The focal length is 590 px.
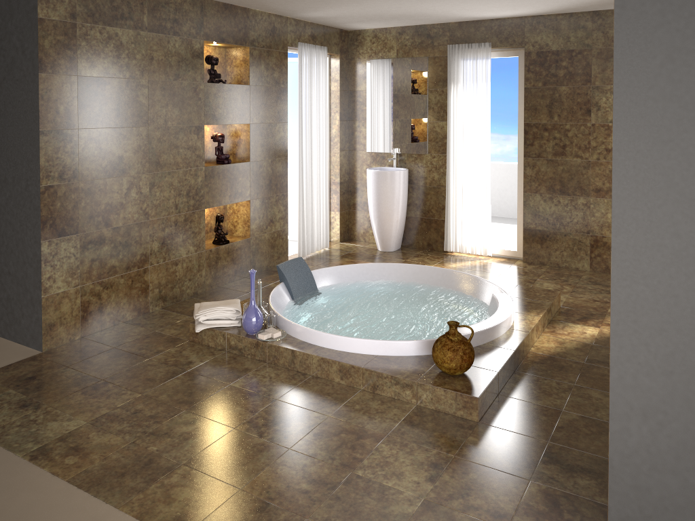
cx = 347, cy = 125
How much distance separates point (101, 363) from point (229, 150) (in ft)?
7.81

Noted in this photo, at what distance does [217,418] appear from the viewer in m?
2.96

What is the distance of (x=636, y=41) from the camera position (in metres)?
1.96

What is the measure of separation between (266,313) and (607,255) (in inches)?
135

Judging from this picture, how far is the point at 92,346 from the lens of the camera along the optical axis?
12.7 ft

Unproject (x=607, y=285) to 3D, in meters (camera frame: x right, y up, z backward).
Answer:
(2.31, -1.42, -5.20)

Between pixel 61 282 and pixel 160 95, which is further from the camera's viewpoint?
pixel 160 95

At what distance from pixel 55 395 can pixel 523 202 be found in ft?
14.5

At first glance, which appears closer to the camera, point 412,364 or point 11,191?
point 412,364

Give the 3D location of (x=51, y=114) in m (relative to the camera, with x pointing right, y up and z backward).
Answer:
(-1.91, 0.07, -3.79)

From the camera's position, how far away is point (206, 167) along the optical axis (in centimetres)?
499

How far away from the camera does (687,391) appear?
191 cm

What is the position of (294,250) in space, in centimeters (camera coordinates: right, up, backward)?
(-60, -141, -660)

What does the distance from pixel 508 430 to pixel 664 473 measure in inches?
39.0

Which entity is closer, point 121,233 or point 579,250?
point 121,233

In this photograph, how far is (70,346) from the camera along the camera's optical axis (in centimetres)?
385

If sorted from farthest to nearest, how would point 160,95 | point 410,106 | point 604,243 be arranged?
point 410,106
point 604,243
point 160,95

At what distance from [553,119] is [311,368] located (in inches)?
141

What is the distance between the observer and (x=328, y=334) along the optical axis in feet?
11.6

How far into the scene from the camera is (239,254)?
537cm

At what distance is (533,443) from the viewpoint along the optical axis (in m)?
2.73

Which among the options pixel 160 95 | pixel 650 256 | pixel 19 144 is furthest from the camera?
pixel 160 95

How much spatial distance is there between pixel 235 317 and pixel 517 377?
5.93ft
